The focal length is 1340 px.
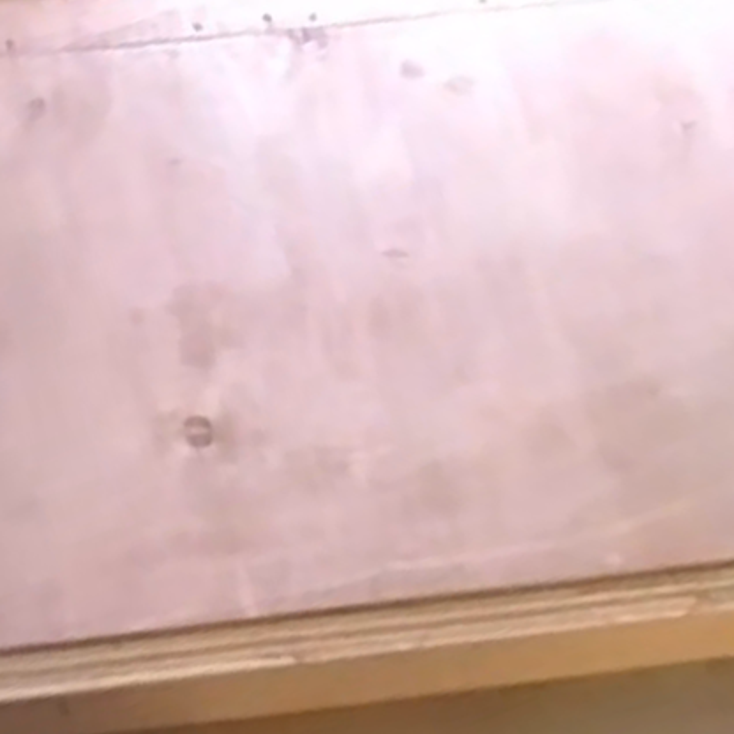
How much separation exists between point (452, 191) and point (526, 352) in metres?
0.171

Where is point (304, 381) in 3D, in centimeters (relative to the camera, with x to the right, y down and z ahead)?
(-5.2, 1.2, 111.1)

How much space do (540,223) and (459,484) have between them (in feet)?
0.869

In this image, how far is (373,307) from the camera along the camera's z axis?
1.150 meters

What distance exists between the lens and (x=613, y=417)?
1111mm

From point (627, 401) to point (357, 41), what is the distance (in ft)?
1.461

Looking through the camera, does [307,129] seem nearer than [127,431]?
No

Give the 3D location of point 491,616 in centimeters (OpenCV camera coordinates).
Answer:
(9.4, 19.0, 104.7)

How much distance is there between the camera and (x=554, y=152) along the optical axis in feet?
4.072

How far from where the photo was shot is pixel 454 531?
1062 millimetres

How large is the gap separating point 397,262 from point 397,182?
0.089 metres

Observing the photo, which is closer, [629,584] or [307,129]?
[629,584]

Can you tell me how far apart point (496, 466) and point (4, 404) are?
1.325ft

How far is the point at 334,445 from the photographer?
109.0 centimetres

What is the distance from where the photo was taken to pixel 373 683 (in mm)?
1196

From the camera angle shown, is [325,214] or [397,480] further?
[325,214]

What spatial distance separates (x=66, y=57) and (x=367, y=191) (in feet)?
1.094

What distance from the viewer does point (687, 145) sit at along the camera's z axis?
1252mm

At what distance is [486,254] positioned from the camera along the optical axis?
3.894 feet

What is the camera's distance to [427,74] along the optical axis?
127.9cm

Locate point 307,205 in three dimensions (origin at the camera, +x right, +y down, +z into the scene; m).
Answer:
(-0.053, -0.145, 1.194)
